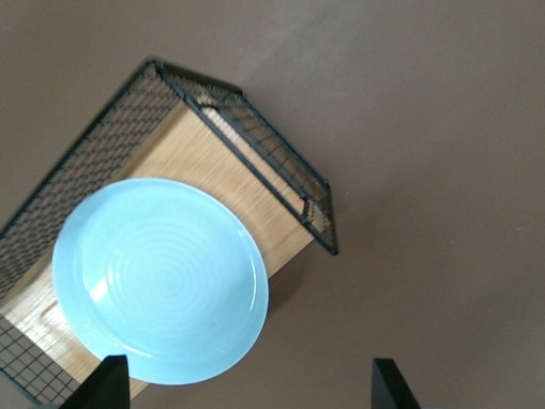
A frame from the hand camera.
Operator: Which is farther out, pixel x=209, y=305 or pixel x=60, y=318?
Robot: pixel x=60, y=318
Operator: Given pixel x=115, y=75 and pixel x=510, y=9, return the one closer to the camera.
Robot: pixel x=510, y=9
Operator: Give the 3D distance separating pixel x=365, y=78 and pixel x=404, y=221.
Robot: 16.9 cm
Operator: Compute the depth of pixel x=404, y=221 in camera coordinates.
Robot: 48.6 cm
